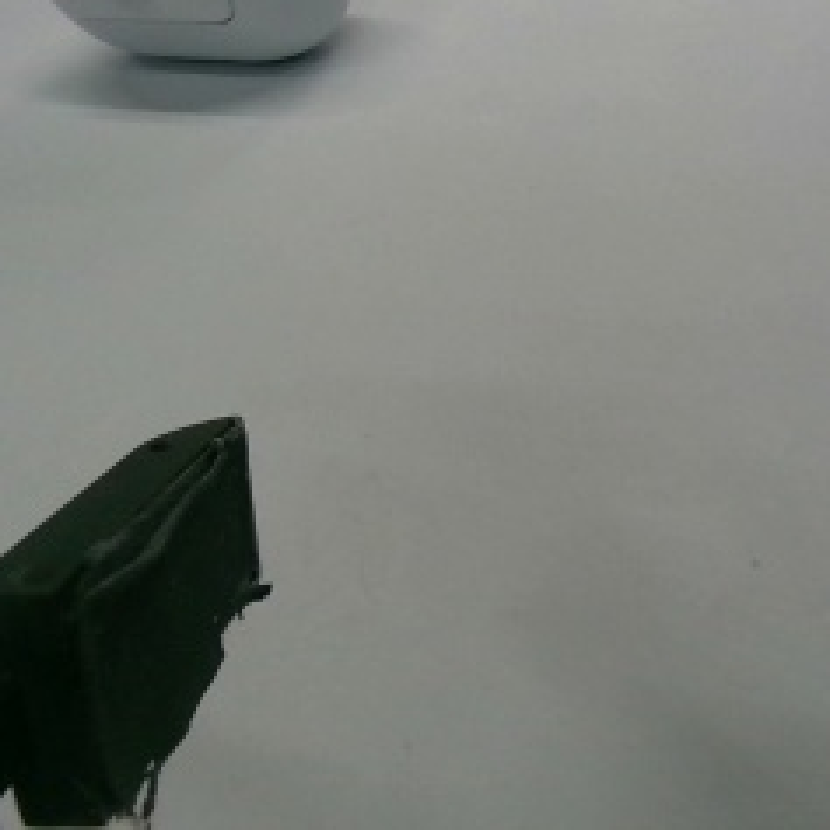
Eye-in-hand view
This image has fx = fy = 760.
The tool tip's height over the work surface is 51 millimeters.
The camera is 142 millimeters above the work surface.
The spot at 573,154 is 0 millimeters above the work surface.
